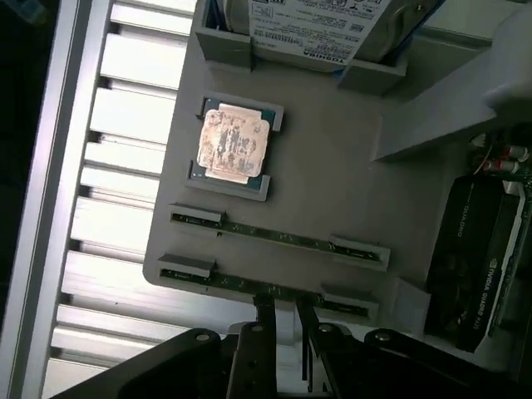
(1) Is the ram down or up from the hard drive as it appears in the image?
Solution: Down
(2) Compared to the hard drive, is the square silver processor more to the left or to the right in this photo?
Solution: Left
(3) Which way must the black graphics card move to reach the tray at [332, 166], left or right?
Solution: Left
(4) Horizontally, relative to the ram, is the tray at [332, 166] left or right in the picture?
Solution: Right
